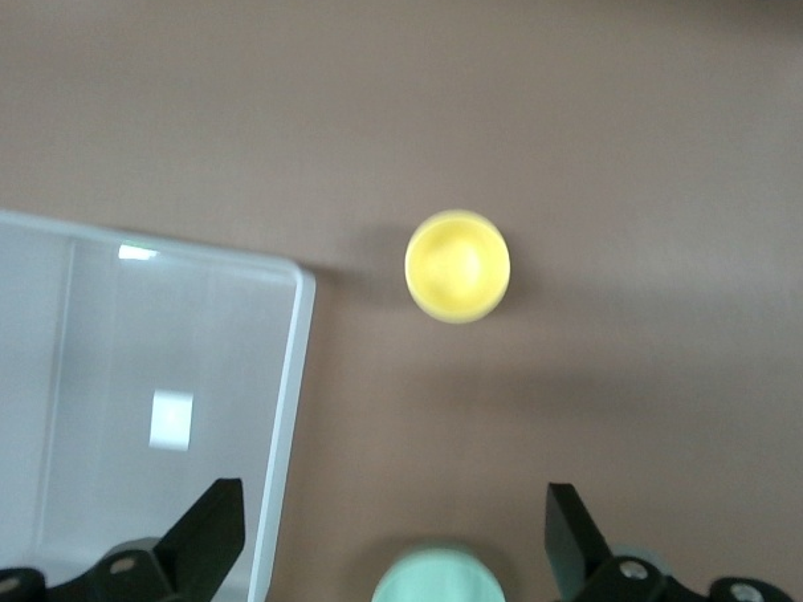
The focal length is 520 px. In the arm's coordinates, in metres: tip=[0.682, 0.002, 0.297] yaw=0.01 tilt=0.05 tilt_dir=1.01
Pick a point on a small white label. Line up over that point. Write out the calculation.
Small white label: pixel (172, 405)
Going straight down, the gripper lands at: (408, 371)
Offset right in the image ≈ -0.213 m
Offset up in the image ≈ -0.027 m
Image right, in the arm's axes = (cos(yaw), sin(yaw)) = (cos(0.01), sin(0.01)) = (1.000, 0.010)
Image up, in the arm's axes = (-sin(yaw), cos(yaw)) = (-0.010, 1.000)
Move = offset right * image right + offset up * image up = -0.213 * (1.000, 0.010) + (-0.027) * (-0.010, 1.000) = (-0.213, -0.029) m
Goal = tip + move = (0.682, 0.002) + (-0.213, -0.029) = (0.469, -0.027) m
Length of the move = sqrt((-0.213)^2 + (-0.029)^2) = 0.215 m
Lined up to begin with (within 0.02 m)? 0.215 >= 0.02, so no
